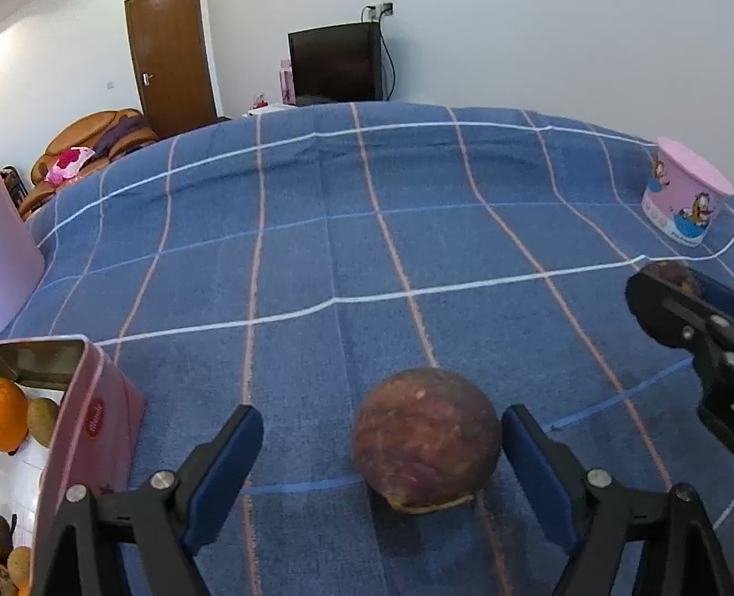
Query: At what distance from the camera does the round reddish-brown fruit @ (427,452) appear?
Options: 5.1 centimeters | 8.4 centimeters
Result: 8.4 centimeters
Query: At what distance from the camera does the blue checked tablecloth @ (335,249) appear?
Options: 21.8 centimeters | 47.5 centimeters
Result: 21.8 centimeters
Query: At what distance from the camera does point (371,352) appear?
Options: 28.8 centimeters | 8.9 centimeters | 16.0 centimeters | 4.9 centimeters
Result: 16.0 centimeters
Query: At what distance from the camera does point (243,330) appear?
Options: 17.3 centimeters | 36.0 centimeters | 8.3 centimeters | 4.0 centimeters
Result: 17.3 centimeters
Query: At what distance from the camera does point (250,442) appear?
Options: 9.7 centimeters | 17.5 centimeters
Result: 9.7 centimeters
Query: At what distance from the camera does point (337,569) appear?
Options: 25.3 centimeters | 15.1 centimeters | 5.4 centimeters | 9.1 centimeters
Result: 9.1 centimeters
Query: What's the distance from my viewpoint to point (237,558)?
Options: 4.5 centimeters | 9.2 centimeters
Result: 9.2 centimeters
